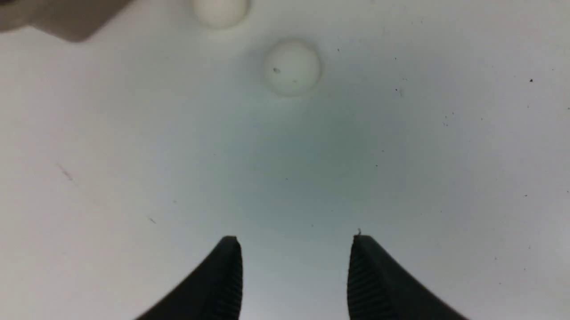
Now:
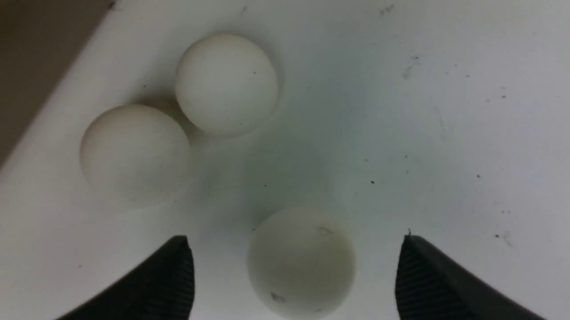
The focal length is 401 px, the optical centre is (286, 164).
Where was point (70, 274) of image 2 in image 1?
[160, 53]
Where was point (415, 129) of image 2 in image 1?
[369, 21]
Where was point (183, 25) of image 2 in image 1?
out of view
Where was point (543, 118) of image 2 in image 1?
[441, 30]
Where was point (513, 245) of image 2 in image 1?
[405, 91]
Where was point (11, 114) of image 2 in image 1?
out of view
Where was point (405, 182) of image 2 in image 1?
[356, 47]
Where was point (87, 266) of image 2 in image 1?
[171, 51]
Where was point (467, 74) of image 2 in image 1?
out of view
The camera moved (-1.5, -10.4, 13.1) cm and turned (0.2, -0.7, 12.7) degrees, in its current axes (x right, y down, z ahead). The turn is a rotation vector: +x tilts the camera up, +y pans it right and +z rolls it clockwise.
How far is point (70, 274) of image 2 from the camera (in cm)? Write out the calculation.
Match in image 1: (160, 53)
Lens distortion: small
With the camera's turn undone = (160, 53) rotated by (-0.2, 0.7, -12.7) degrees = (144, 85)
Disparity in y = 85 - 274 = -189 px
Pixels from centre = 85 - 164 = -79 px
Depth = (focal length × move down - pixels from centre × move ahead) / disparity = (401 × (-10.4) - (-79) × 13.1) / (-189) = (-4170.4 - (-1034.9)) / (-189) = -3135.5 / (-189) = 16.6 cm
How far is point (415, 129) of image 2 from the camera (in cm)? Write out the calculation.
Match in image 1: (369, 21)
Lens distortion: small
With the camera's turn undone = (369, 21) rotated by (-0.2, 0.7, -12.7) degrees = (341, 7)
Disparity in y = 7 - 129 = -122 px
Pixels from centre = 7 - 164 = -157 px
Depth = (focal length × move down - pixels from centre × move ahead) / disparity = (401 × (-10.4) - (-157) × 13.1) / (-122) = (-4170.4 - (-2056.7)) / (-122) = -2113.7 / (-122) = 17.3 cm
